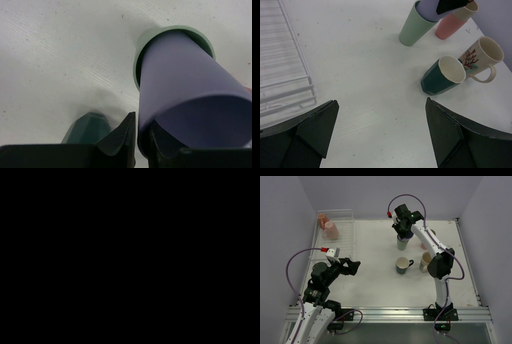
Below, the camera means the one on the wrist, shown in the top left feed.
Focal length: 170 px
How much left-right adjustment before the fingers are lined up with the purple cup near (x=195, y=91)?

3.4cm right to line up with the purple cup near (x=195, y=91).

